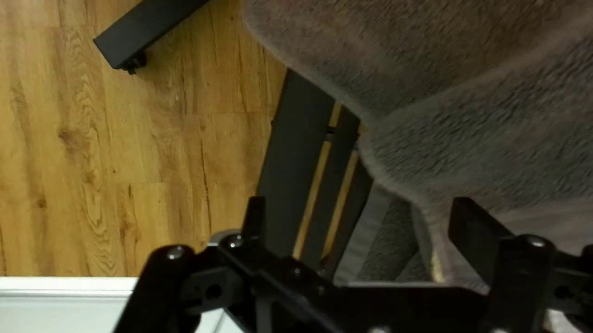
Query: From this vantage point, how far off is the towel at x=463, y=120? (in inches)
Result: 7.5
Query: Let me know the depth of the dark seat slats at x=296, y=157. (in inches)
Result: 11.3
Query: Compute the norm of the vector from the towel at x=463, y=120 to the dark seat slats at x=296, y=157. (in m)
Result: 0.136
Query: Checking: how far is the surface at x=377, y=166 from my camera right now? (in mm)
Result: 208
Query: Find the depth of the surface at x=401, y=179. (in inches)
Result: 8.0
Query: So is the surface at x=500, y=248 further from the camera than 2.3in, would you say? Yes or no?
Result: yes
